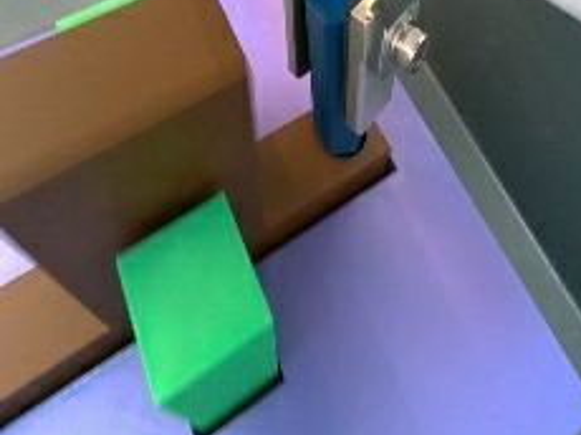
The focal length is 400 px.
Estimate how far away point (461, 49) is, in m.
0.248
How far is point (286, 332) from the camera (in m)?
0.148
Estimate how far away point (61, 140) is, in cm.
8.2
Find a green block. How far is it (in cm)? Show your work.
Location: (203, 324)
Opposite edges: (137, 342), (262, 295)
Apparent size = sqrt((262 - 137)^2 + (342 - 295)^2) = 134 px
Actual size ≈ 3.1 cm
Distance from the camera = focal length * actual size / apparent size = 400 * 3.1 / 134 = 9.3 cm
